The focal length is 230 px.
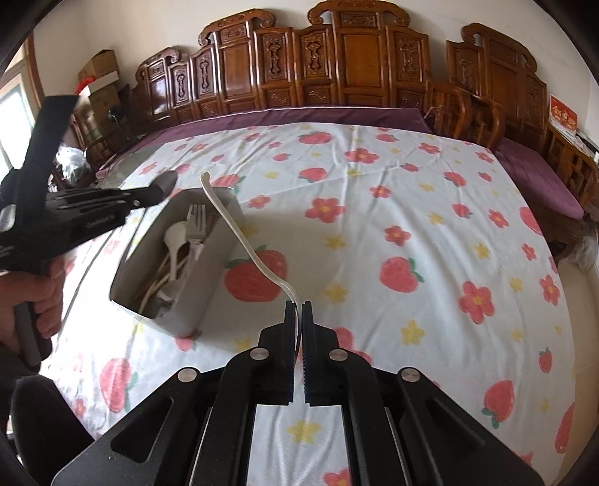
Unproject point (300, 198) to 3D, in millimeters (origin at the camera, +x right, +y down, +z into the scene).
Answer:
(3, -84, 356)

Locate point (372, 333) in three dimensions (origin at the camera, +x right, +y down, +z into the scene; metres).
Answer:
(0.074, 0.081, 0.212)

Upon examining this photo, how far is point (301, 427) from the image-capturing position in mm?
163

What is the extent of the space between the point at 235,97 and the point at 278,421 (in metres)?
1.481

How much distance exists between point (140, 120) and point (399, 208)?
6.807ft

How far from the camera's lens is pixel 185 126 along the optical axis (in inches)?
47.34

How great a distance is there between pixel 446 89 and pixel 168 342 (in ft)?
3.312

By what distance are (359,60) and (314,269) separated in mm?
1157

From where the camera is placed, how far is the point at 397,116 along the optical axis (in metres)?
0.831

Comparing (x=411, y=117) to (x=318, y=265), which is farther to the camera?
(x=411, y=117)

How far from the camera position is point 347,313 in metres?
0.229

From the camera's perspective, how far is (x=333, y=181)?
0.374m

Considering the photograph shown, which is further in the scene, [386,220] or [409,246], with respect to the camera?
[386,220]

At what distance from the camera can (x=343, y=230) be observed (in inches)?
11.90

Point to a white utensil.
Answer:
(240, 232)

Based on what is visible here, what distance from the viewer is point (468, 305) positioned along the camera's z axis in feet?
0.681

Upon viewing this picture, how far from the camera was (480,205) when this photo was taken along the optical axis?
0.302 meters

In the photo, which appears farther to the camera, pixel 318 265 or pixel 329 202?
pixel 329 202

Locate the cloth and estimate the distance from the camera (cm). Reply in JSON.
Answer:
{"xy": [412, 194], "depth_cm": 33.3}
